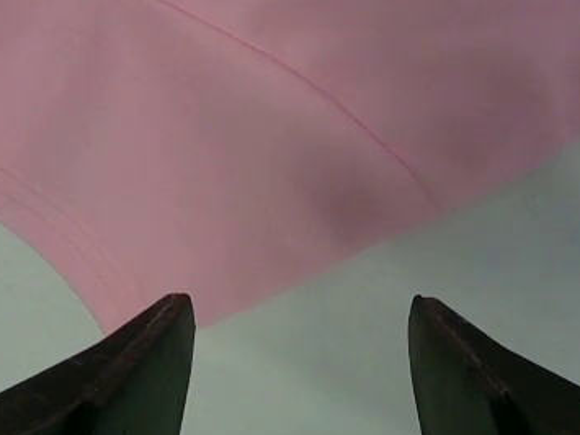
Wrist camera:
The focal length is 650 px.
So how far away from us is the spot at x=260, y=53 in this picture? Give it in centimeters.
Approx. 19.1 cm.
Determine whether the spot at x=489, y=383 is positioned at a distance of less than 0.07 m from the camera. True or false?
False.
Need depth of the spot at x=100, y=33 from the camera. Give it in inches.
Approx. 7.5 in.
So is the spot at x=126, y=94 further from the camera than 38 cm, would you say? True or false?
False.
